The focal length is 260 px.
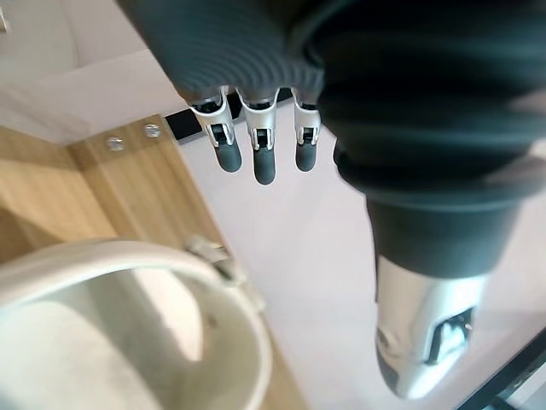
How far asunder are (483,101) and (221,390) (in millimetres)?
188

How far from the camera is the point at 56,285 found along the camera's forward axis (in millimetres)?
89

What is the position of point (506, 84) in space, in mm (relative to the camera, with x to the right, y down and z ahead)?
(38, -21, 43)

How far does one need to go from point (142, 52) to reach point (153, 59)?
0.45 inches

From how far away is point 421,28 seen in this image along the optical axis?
4.0 centimetres

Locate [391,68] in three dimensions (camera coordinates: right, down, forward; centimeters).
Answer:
(2.0, -2.6, 4.7)

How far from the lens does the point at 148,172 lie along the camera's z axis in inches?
6.85

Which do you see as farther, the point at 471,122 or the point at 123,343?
the point at 123,343

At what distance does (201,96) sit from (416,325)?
9.3cm

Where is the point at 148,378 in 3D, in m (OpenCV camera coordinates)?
(-0.080, 0.101, 0.156)

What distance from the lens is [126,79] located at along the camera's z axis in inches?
7.53

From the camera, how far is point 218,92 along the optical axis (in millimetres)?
76

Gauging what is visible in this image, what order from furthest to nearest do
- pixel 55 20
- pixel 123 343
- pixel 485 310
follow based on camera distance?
pixel 485 310, pixel 55 20, pixel 123 343

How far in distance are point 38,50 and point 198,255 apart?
20.0 cm

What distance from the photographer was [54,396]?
104 millimetres

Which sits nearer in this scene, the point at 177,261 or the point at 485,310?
the point at 177,261

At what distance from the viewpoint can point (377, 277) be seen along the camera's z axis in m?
0.081

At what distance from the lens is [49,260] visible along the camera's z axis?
0.093 metres

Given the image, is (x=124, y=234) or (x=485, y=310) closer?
(x=124, y=234)

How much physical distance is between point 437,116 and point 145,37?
0.061m

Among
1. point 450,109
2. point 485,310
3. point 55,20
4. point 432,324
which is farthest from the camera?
point 485,310

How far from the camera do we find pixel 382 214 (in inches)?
2.45

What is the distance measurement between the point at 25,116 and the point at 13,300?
0.152m
